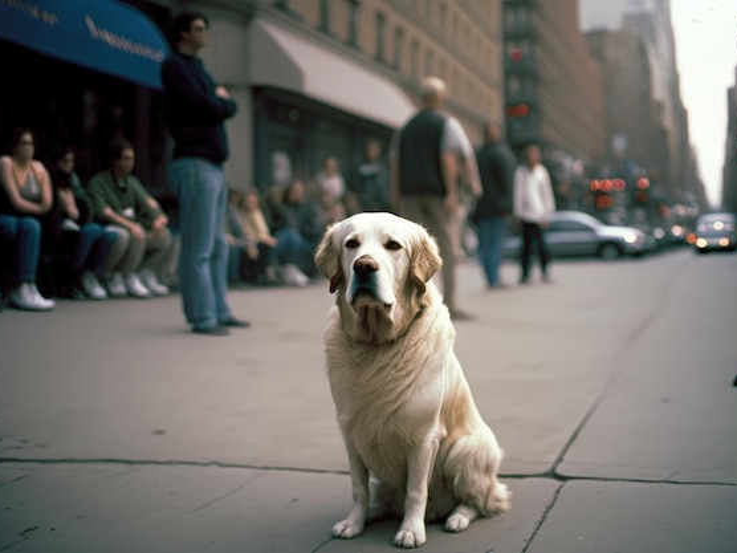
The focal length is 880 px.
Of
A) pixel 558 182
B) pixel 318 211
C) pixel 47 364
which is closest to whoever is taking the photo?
pixel 47 364

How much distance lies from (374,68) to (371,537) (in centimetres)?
2284

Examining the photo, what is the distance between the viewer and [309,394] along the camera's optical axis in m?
4.90

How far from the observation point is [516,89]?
75.5m

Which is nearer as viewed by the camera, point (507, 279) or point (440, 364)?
point (440, 364)

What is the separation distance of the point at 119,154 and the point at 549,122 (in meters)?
70.3

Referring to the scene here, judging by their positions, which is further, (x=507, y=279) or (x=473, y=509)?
(x=507, y=279)

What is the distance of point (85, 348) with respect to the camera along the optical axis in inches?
216

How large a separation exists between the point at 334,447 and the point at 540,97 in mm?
73068

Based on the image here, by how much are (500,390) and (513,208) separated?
26.9 feet

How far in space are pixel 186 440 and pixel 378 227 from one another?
186 centimetres

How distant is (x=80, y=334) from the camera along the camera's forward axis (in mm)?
5686

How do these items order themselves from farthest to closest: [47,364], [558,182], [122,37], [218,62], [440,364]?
1. [558,182]
2. [218,62]
3. [122,37]
4. [47,364]
5. [440,364]

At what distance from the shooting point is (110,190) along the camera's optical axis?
27.0 feet

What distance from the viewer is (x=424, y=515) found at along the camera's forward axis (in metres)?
2.83

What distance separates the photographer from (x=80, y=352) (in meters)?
5.34

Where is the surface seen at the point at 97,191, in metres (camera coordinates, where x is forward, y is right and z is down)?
(7.92, -2.43, -0.76)

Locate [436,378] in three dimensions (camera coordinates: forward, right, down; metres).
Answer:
(2.66, 0.21, 0.31)

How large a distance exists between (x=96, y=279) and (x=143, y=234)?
97 centimetres

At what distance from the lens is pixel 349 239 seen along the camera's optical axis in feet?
8.43

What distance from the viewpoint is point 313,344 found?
6677 mm

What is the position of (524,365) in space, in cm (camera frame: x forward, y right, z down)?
(581, 103, 59)

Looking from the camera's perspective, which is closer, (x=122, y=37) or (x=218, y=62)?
(x=122, y=37)
